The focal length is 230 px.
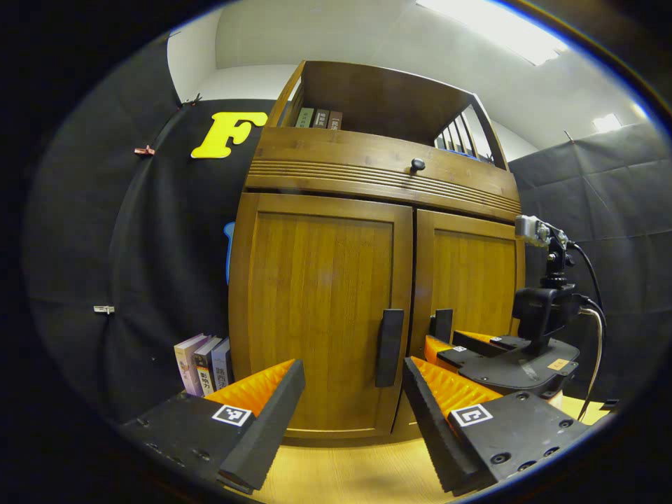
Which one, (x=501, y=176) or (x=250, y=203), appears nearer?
(x=250, y=203)

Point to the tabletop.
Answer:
(355, 472)

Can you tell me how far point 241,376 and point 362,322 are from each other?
0.759 feet

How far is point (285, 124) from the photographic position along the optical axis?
52.4cm

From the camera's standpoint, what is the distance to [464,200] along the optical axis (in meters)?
0.373

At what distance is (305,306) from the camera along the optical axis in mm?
330

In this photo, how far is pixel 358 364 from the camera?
1.071 feet

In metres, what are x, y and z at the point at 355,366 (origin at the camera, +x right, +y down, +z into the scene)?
(0.030, 0.215, 0.326)

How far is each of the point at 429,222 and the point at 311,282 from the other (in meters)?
0.229

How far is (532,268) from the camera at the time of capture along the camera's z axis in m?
0.851

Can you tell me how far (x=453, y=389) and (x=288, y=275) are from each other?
284 millimetres

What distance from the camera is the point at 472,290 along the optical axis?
351mm

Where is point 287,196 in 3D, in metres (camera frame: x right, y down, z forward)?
(-0.079, -0.101, 0.343)

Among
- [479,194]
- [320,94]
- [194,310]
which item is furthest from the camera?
[194,310]

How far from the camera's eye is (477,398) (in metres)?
0.070

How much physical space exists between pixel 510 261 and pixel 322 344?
0.413 m

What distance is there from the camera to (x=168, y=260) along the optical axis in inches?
27.07

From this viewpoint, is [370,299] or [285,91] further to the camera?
[285,91]
